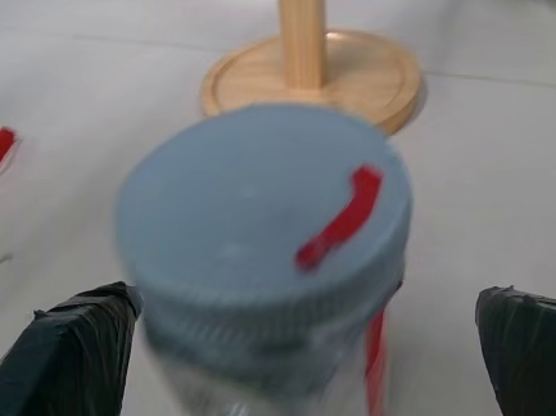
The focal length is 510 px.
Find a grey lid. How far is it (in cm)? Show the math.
Position in the image: (217, 211)
Edge pixels: (126, 264), (408, 184)
Apparent span = sqrt((408 - 126)^2 + (264 - 184)^2) = 293 px
Real span ≈ 5.0 cm
Distance = focal length * real span / apparent span = 510 * 5.0 / 293 = 8.7 cm
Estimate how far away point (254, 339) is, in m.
0.078
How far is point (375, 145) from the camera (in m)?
0.091
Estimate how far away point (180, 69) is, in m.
0.329
